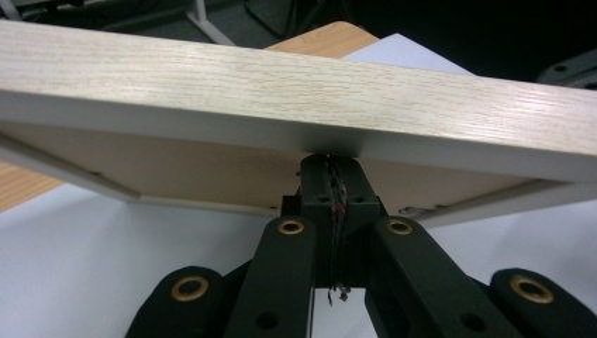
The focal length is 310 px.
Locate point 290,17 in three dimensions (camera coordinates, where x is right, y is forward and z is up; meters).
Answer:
(-0.038, 1.469, 0.733)

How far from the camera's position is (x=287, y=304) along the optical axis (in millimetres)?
50

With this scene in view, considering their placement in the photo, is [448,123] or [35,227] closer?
[448,123]

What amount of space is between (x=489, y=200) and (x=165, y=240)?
0.230m

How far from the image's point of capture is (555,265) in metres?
0.261

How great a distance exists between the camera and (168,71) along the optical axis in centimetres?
8.3

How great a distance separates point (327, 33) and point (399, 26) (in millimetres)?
787

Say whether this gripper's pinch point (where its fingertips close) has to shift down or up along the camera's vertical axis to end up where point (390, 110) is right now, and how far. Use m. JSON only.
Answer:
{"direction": "up", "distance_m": 0.024}

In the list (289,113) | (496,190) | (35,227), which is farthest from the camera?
(35,227)

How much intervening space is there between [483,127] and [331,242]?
0.065m

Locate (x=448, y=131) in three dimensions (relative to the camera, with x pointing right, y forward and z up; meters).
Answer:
(0.048, 0.098, 0.012)

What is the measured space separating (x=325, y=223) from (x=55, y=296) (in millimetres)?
232

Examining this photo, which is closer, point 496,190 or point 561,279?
point 496,190

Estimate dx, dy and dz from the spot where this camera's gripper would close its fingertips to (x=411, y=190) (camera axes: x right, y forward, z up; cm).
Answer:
(5.9, 7.0, -0.5)

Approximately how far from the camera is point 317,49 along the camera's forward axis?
1.554 feet

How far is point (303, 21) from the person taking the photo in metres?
1.413

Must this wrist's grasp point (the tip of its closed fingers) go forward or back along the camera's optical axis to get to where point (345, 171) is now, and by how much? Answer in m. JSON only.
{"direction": "back", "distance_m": 0.022}

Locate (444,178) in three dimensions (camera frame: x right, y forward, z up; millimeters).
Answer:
(76, 159, -5)

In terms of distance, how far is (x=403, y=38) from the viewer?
0.486 meters

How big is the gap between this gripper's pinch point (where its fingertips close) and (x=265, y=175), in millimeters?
72

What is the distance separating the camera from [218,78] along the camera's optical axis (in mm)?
83

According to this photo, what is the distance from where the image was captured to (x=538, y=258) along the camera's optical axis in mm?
264

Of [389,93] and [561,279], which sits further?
[561,279]

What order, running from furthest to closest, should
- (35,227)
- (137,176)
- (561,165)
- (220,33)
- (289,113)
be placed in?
(220,33) > (35,227) > (137,176) > (561,165) > (289,113)

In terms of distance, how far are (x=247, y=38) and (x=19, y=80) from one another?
1.641 metres

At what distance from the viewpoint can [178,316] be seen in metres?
0.052

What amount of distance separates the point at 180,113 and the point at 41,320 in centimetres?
21.8
